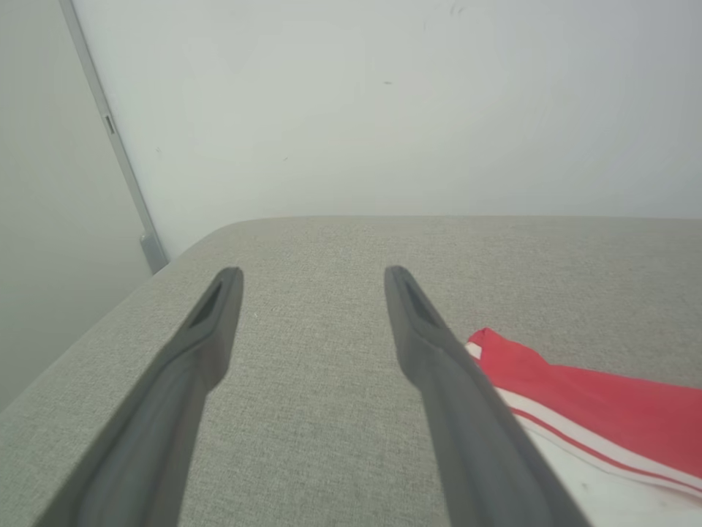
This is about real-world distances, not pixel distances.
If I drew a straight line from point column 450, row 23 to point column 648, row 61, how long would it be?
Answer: 29 cm.
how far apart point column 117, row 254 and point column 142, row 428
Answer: 93 cm.
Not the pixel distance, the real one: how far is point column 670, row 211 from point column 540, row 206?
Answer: 20 cm.
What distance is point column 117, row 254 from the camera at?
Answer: 83 cm.
